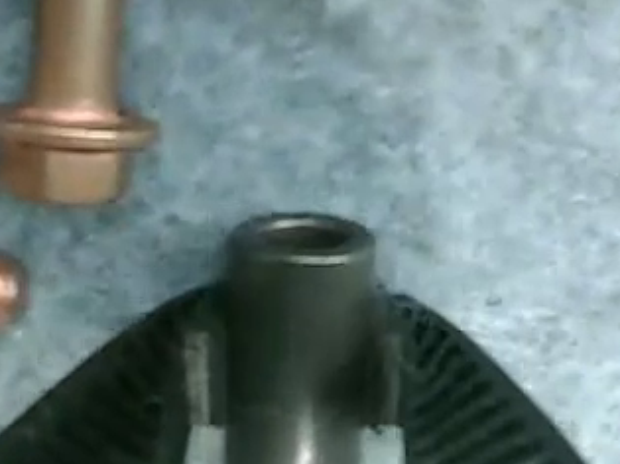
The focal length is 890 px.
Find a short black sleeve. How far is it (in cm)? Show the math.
Location: (300, 280)
Edge pixels: (191, 365), (396, 365)
Size in the image = 396 - 191 = 205 px
True size ≈ 2.5 cm
Distance from the camera = focal length × true size / size in the image = 890 × 2.5 / 205 = 10.9 cm
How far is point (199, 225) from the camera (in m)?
0.12
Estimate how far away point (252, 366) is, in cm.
10.7
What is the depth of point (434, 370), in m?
0.10
